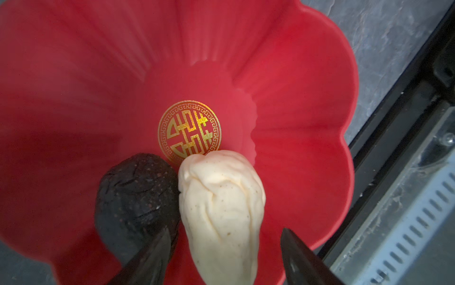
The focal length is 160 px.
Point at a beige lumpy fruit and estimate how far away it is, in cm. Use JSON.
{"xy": [221, 209], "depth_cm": 8.9}
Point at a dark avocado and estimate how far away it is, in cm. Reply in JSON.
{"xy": [137, 197], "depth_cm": 10.2}
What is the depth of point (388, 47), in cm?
16.2
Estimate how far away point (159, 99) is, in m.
0.15
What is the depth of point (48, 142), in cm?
11.9
